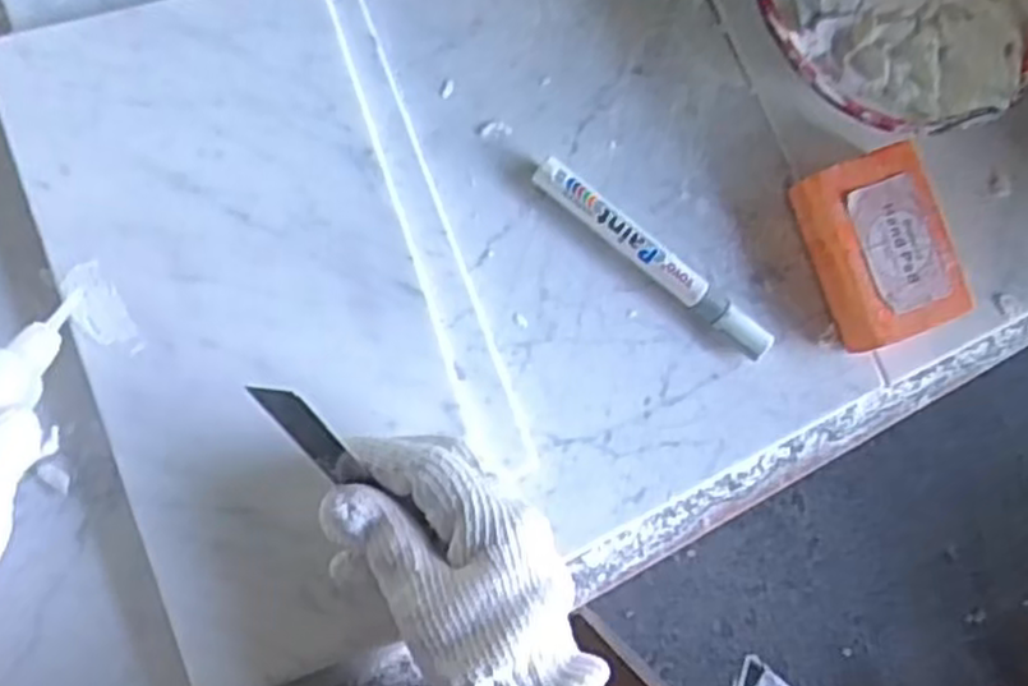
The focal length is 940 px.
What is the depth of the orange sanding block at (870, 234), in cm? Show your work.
Edge pixels: (844, 161), (910, 338)
Real size across the view ≈ 9.7 cm
Size in the image = √((910 − 844)² + (338 − 161)²) = 189 px
Distance = focal length × real size ÷ size in the image = 940 × 9.7 ÷ 189 = 48.2 cm
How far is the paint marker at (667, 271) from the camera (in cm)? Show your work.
Edge pixels: (538, 166), (768, 351)
Real size across the view ≈ 14.7 cm
Size in the image = √((768 − 538)² + (351 − 166)²) = 295 px
Distance = focal length × real size ÷ size in the image = 940 × 14.7 ÷ 295 = 46.8 cm
